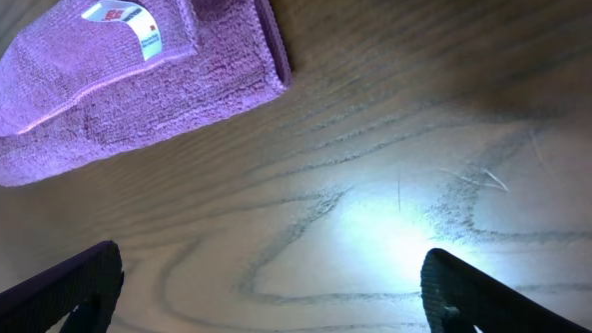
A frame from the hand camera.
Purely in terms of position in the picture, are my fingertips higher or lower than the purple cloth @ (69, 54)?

lower

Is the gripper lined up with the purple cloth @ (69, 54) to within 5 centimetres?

no

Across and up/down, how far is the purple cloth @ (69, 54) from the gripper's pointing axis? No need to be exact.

left: 12 centimetres, up: 4 centimetres

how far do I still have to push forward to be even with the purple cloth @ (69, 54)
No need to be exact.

roughly 12 centimetres

